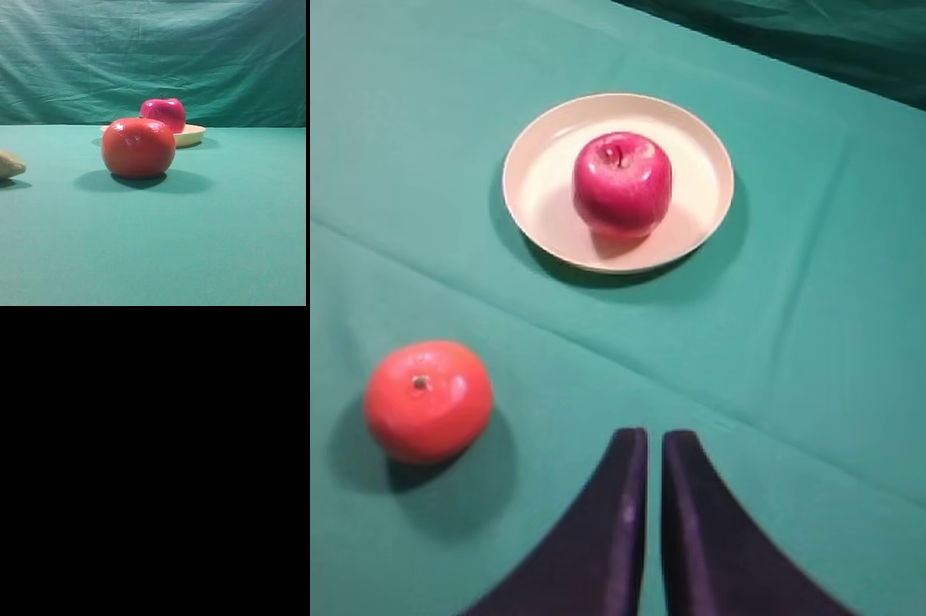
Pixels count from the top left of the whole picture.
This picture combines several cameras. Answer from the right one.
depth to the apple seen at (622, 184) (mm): 440
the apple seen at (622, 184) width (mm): 70
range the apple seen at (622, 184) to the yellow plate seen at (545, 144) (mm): 129
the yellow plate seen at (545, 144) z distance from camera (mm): 537
